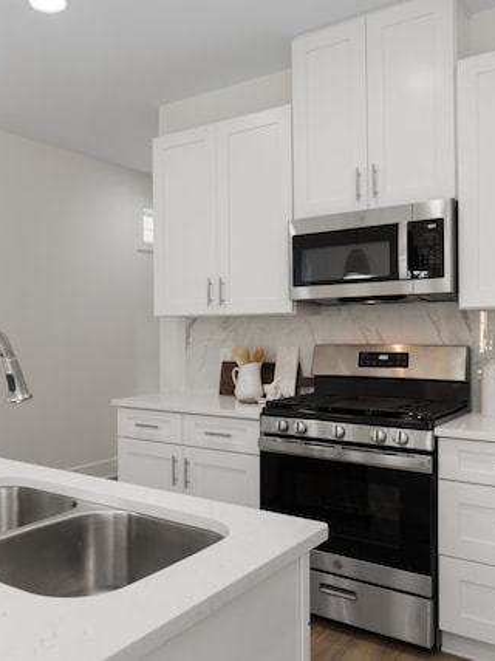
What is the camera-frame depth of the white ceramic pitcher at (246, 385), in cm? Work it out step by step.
Edge pixels: (249, 362), (248, 403)
Physical size parallel to the image plane ≈ 21.2 cm
Apparent size = √((249 − 248)² + (403 − 362)²) = 41 px
Focal length ≈ 620 px
Distance from the camera = focal length × physical size ÷ apparent size = 620 × 21.2 ÷ 41 = 320.6 cm
